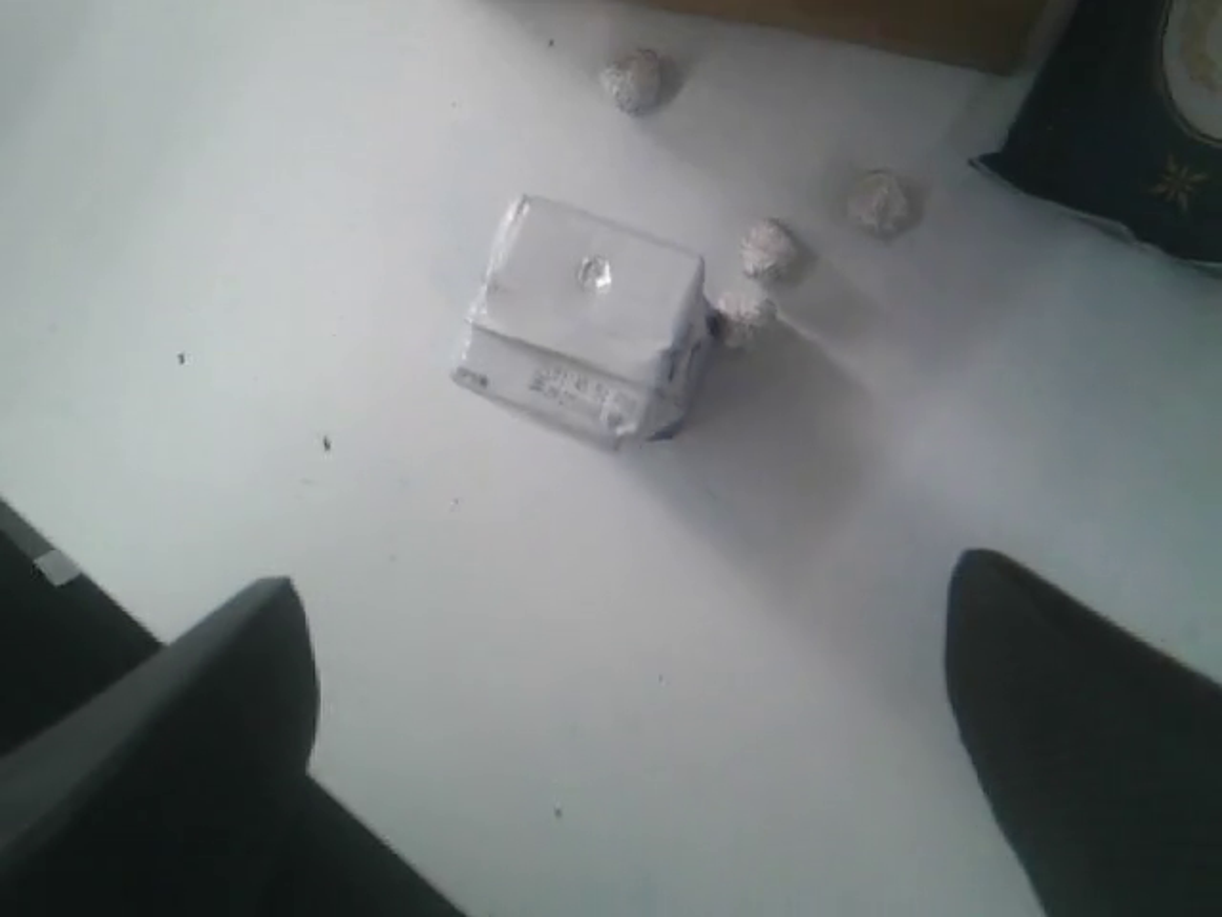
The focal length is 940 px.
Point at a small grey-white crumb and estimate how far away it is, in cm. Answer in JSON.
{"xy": [634, 77], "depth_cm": 30.7}
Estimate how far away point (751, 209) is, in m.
0.300
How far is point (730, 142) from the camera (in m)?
0.303
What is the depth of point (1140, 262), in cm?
28.3
